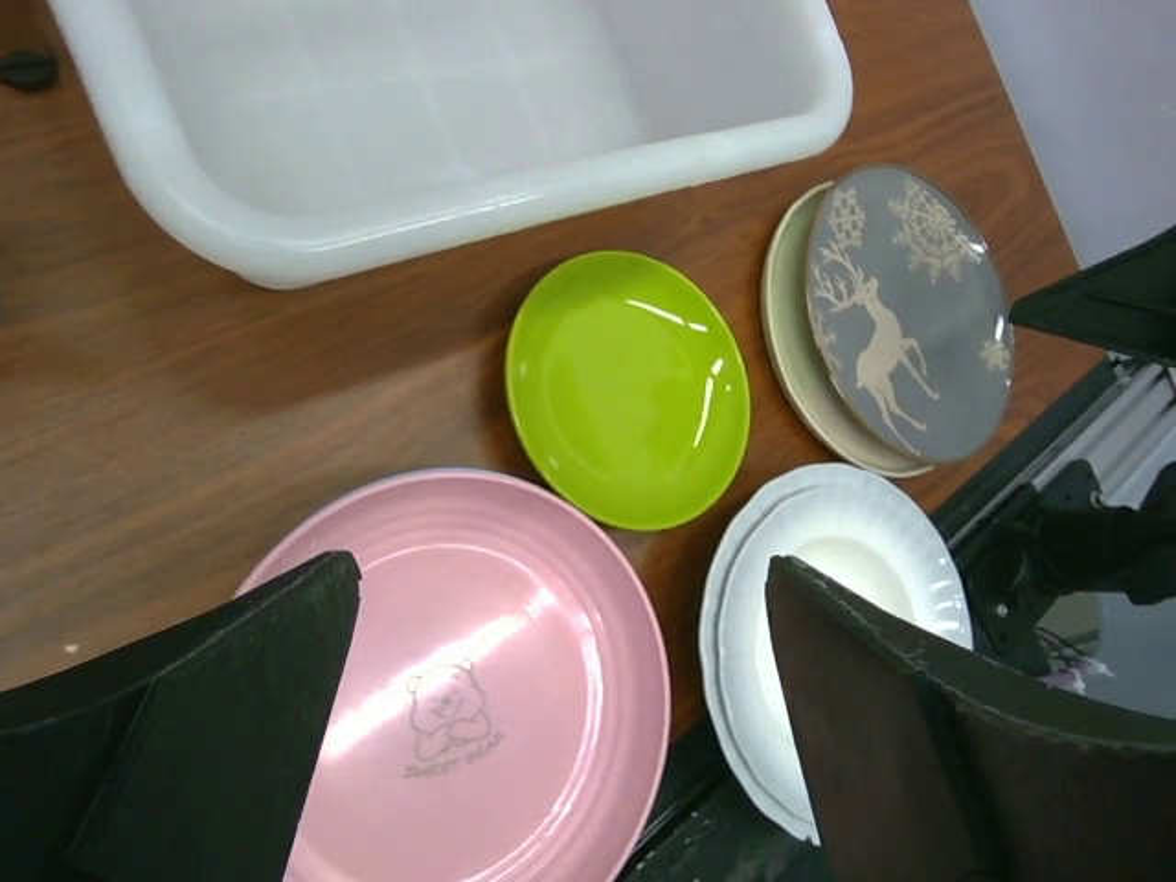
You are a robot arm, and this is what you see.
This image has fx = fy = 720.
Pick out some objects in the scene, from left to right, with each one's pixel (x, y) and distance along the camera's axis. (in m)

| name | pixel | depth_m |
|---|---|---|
| white plastic bin | [285, 144] | 0.331 |
| pink plate | [500, 712] | 0.316 |
| green plate | [629, 392] | 0.395 |
| beige plate | [800, 368] | 0.448 |
| white plate | [868, 535] | 0.423 |
| gray deer plate | [906, 302] | 0.509 |

